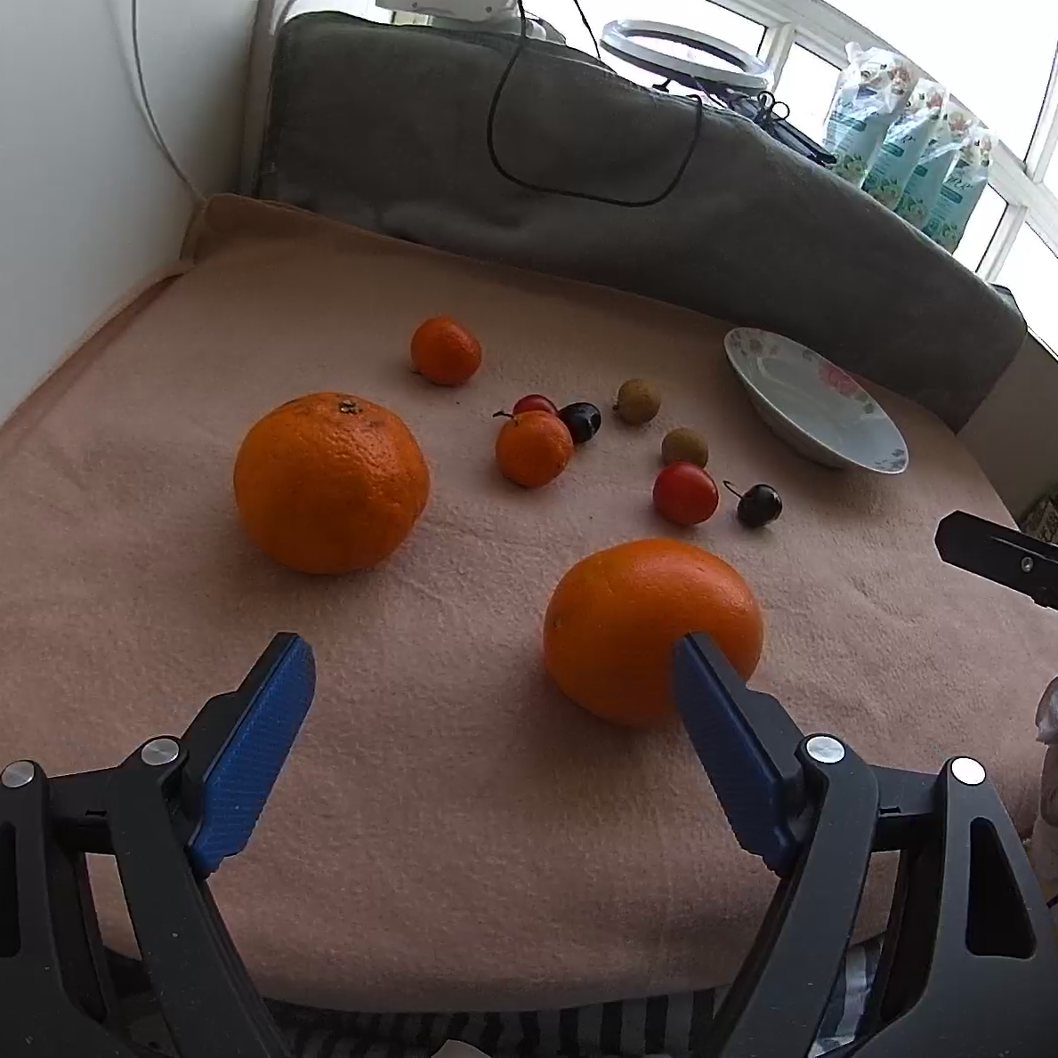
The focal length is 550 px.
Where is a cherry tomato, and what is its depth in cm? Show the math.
Position in the image: (683, 493)
Edges: (672, 521), (699, 467)
Size in the image = √((699 − 672)² + (521 − 467)²) = 60 px
Real size ≈ 3.0 cm
Distance from the camera = focal length × real size ÷ size in the image = 550 × 3.0 ÷ 60 = 27.5 cm
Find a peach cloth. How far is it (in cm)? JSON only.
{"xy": [461, 843], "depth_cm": 13.9}
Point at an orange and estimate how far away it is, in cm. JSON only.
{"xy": [333, 473], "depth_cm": 17.2}
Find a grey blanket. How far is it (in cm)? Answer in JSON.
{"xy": [758, 236], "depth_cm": 37.8}
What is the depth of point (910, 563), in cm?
29.0
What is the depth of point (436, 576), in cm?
21.3
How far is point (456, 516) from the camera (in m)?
0.235
